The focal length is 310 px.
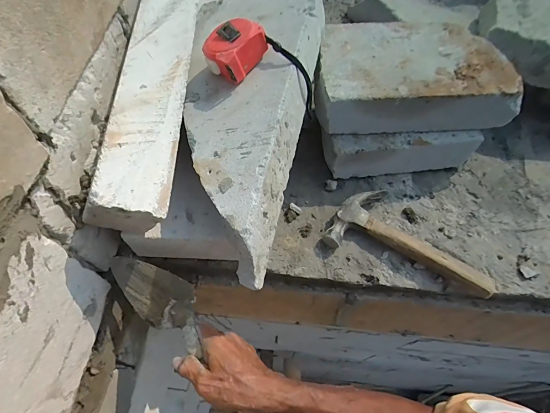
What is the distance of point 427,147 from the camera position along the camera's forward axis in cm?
52.7

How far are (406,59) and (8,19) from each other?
20.32 inches

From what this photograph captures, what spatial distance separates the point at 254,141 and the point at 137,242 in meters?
0.217

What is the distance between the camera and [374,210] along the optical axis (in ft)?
1.787

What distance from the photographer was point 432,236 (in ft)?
1.718

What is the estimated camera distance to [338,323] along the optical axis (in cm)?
62.6

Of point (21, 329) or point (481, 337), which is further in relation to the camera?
point (481, 337)

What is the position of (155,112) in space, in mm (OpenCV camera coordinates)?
(-144, -114, 380)

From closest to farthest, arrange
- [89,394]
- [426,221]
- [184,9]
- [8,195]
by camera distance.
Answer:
[8,195] < [89,394] < [184,9] < [426,221]

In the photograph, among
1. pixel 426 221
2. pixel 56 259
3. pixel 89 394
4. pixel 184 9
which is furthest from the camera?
pixel 426 221

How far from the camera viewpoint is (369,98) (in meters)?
0.458

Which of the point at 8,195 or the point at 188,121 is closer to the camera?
the point at 8,195

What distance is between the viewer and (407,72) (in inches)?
19.51

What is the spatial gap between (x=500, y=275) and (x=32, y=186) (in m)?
0.628

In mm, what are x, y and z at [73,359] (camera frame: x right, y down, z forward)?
(-244, 185, 381)

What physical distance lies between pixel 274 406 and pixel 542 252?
490 mm

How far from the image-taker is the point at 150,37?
0.417 metres

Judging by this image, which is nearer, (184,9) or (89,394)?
(89,394)

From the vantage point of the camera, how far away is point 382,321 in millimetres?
607

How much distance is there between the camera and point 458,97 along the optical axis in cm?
46.5

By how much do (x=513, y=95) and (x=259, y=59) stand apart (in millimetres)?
402

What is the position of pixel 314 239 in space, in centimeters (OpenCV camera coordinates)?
(6.4, 5.4, 51.2)

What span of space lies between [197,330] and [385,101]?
1.372ft
